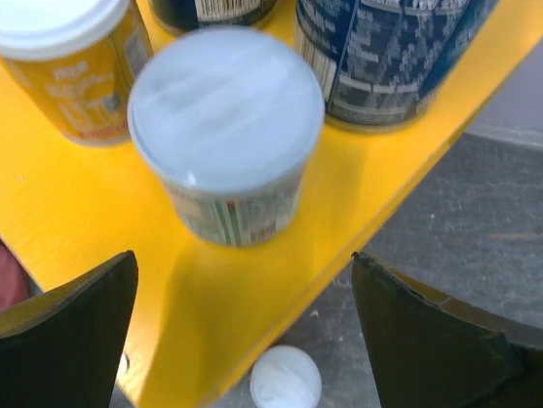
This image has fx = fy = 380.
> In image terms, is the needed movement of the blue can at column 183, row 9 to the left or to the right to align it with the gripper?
right
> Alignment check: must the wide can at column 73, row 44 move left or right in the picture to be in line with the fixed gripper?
right
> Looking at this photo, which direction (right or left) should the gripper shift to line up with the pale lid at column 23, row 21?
left
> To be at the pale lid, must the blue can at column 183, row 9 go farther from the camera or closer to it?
closer
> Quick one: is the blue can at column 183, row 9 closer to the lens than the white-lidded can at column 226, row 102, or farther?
farther
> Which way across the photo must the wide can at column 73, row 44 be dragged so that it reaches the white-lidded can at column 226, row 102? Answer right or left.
right
